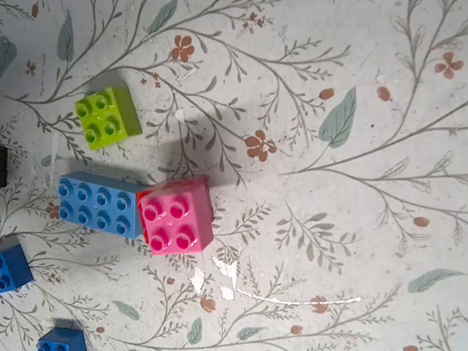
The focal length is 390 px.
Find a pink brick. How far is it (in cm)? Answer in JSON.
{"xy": [174, 206], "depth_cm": 20.7}
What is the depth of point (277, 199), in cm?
25.0
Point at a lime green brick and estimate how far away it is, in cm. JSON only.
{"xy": [108, 117], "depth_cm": 25.4}
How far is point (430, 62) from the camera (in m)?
0.205
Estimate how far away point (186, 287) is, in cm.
28.9
